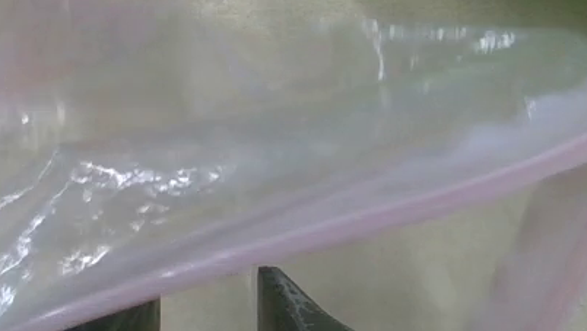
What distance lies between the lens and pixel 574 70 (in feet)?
0.635

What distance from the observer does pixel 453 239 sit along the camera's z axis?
198 mm

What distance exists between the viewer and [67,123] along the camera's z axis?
0.648 ft

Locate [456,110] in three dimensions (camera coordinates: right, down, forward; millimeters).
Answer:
(47, -16, 192)

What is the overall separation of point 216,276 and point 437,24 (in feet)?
0.333

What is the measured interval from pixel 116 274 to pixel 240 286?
0.125 feet

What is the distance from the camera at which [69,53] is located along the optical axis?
0.197m

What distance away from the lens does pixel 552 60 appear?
0.640ft

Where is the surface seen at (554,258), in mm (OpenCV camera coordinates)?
(73, 26, 193)

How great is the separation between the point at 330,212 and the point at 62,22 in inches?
4.12

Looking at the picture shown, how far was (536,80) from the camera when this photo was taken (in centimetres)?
19.3

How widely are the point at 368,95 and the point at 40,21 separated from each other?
108 mm

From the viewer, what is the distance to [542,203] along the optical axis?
197 millimetres

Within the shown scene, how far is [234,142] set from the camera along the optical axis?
0.640 ft

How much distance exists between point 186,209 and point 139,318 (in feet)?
0.289

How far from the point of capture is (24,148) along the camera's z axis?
197 mm

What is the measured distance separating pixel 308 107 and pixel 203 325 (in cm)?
7.4

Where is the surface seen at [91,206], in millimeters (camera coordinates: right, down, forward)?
(-64, 13, 195)
